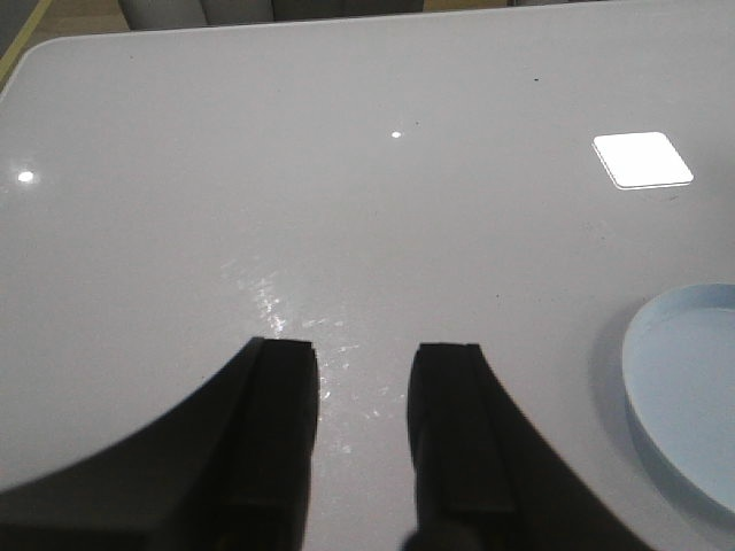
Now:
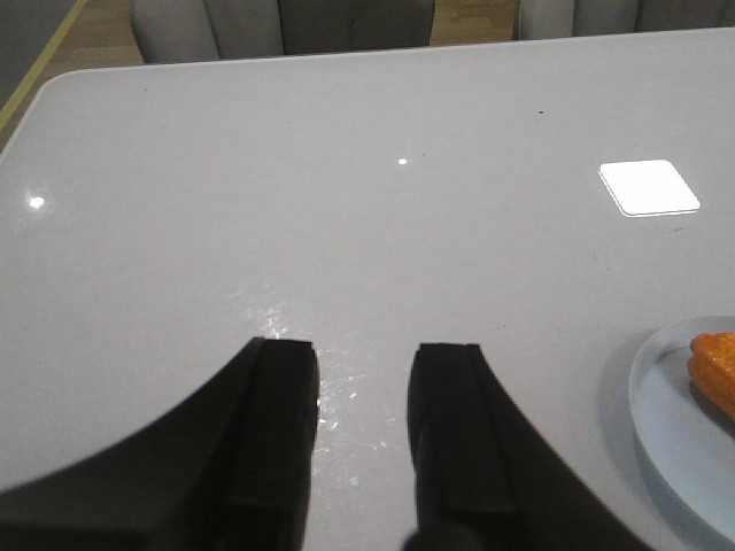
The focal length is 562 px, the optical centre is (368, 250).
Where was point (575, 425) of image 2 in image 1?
[568, 394]
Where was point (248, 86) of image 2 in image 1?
[238, 54]
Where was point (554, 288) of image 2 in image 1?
[548, 259]
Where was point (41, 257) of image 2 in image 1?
[29, 230]
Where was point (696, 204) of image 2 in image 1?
[689, 177]
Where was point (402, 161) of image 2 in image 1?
[395, 134]
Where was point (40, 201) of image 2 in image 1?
[29, 175]
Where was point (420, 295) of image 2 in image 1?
[415, 267]
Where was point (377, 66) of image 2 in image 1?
[369, 32]
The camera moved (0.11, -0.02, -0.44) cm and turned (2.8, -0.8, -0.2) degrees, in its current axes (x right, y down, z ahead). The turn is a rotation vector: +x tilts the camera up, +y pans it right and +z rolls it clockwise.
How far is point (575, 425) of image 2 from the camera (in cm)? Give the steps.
In image 1: (568, 394)
Lens distortion: small
Corrected for the turn = (568, 394) rotated by (-2.8, 0.8, 0.2) degrees = (579, 425)
Parallax in x = 579 − 575 = 4 px, too small to triangulate
Depth ≈ 39.9 cm
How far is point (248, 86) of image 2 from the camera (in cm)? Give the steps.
In image 1: (238, 54)
Lens distortion: small
Corrected for the turn = (238, 54) rotated by (-2.8, 0.8, 0.2) degrees = (249, 84)
Parallax in y = 84 − 86 = -2 px, too small to triangulate
Depth ≈ 74.4 cm
